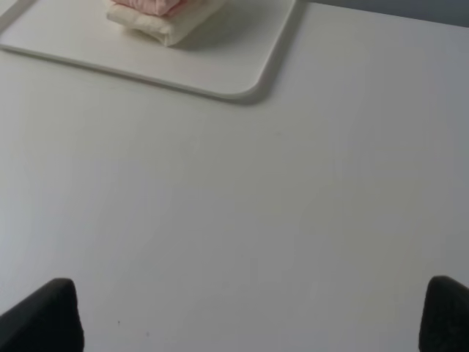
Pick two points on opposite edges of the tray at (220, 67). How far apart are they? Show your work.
Physical span ≈ 33.5 cm
Edge pixels: (5, 49), (274, 49)
Span in pixels = 274 - 5 = 269 px
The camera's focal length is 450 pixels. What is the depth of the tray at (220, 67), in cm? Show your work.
Depth = focal length * physical span / span in pixels = 450 * 33.5 / 269 = 56.0 cm
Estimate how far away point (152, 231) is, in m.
0.415
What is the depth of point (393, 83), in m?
0.530
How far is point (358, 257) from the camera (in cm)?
40.1
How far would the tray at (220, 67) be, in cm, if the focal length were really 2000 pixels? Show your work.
Depth = focal length * physical span / span in pixels = 2000 * 33.5 / 269 = 249.1 cm
